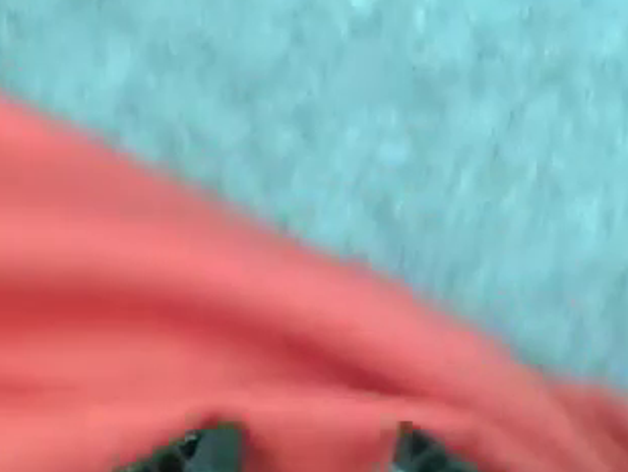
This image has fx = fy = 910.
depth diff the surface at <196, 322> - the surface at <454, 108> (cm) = -4.7
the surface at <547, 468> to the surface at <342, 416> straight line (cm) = 3.5
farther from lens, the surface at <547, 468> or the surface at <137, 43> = surface at <137, 43>
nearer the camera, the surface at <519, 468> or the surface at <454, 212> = surface at <519, 468>
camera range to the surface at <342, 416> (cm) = 14.3
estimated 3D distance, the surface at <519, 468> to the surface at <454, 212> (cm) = 6.2
